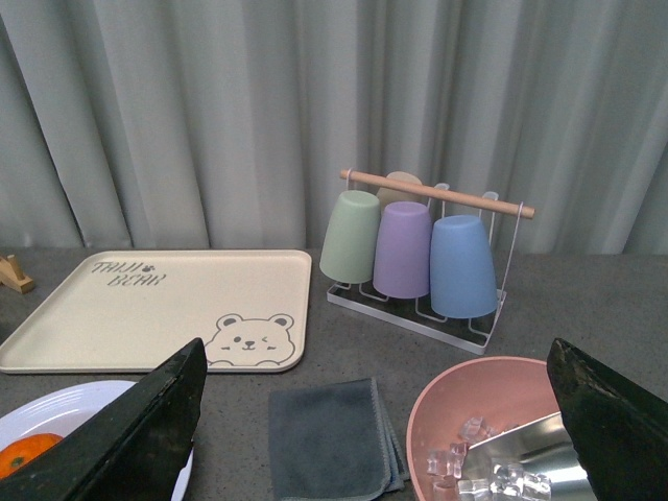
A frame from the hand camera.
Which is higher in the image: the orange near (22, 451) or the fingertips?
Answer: The fingertips are higher in the image.
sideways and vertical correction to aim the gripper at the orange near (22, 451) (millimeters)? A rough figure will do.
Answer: To aim the arm at the orange near (22, 451), jog it 273 millimetres left and 250 millimetres down.
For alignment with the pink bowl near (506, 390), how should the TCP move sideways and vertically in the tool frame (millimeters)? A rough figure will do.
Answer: In the wrist camera view, aligning the jaws with the pink bowl near (506, 390) takes a move of 152 millimetres right and 234 millimetres down.
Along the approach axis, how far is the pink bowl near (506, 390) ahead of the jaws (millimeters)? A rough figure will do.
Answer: Depth-wise, along the approach, the pink bowl near (506, 390) lies in front of the fingers by 196 millimetres.
